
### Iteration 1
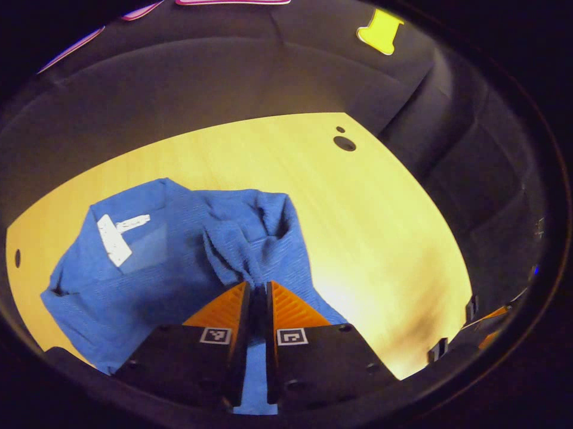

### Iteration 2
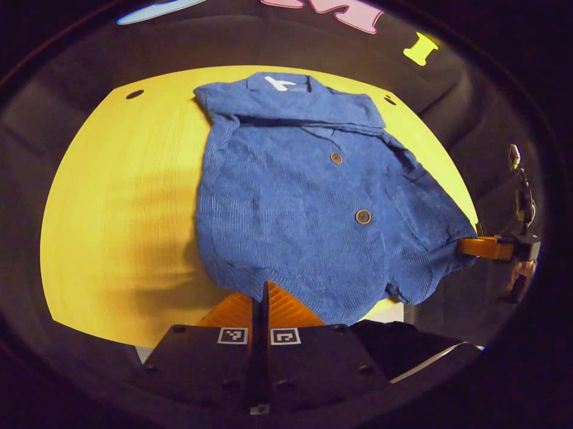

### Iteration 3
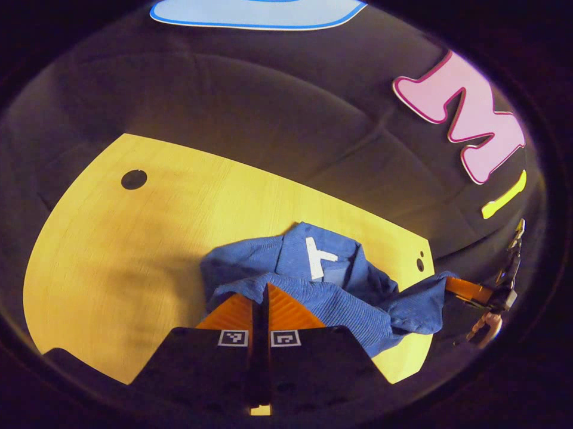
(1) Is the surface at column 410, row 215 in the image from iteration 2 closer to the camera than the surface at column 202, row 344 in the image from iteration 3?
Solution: No
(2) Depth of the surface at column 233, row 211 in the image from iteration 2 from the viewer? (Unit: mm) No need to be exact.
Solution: 219 mm
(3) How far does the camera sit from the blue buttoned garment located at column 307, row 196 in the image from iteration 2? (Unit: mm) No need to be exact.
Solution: 253 mm
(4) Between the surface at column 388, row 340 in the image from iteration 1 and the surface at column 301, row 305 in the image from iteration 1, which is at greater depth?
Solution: The surface at column 388, row 340 in the image from iteration 1
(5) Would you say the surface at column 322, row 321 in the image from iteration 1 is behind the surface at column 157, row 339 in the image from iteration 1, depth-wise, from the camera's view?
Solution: Yes
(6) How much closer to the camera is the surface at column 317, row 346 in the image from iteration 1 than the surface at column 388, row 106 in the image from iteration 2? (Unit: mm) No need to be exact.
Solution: 420 mm
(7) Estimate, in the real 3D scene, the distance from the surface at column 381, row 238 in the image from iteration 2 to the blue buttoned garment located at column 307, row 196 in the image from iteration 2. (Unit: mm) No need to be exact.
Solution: 121 mm
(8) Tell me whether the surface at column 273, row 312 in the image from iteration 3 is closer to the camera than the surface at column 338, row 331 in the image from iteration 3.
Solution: No
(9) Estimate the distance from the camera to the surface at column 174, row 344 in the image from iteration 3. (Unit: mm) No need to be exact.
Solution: 52 mm
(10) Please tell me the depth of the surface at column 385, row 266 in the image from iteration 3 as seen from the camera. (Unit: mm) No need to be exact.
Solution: 492 mm
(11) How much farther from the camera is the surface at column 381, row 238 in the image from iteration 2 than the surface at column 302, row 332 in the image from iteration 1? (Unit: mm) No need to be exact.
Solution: 166 mm
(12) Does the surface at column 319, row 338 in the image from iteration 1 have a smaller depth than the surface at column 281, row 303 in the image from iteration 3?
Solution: Yes
